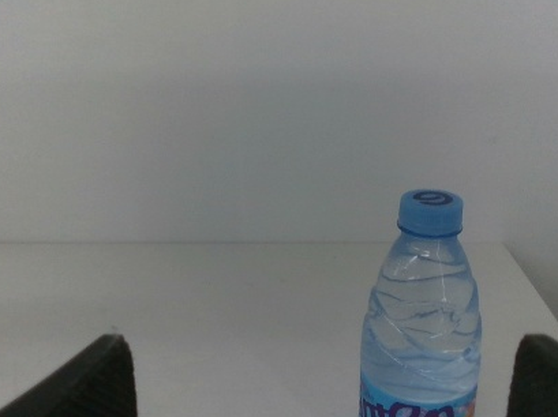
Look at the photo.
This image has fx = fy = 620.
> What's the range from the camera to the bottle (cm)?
30.6
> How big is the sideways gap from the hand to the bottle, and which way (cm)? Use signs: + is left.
-5.9
